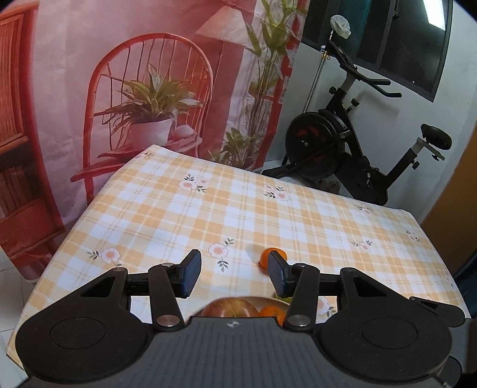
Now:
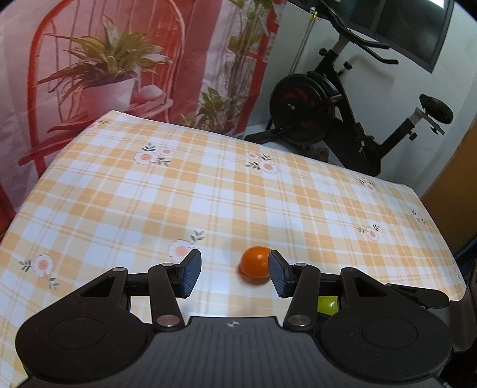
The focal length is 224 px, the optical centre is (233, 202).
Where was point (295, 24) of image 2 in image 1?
[307, 63]
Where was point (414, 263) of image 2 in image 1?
[404, 271]
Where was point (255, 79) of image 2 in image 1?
[272, 120]
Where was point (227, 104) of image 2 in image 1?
[247, 142]
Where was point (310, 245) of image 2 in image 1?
[311, 252]
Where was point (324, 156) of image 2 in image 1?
[336, 189]
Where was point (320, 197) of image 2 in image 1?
[321, 219]
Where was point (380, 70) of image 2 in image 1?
[385, 104]
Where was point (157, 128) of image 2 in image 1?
[194, 163]
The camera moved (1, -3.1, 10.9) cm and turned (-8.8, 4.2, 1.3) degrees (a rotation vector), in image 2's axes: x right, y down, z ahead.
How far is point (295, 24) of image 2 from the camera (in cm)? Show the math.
In image 1: (307, 63)
Lens distortion: too large to triangulate
Estimated depth ≈ 110.5 cm
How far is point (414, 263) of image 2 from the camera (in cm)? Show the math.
In image 1: (404, 271)
Lens distortion: too large to triangulate
Estimated depth ≈ 31.0 cm
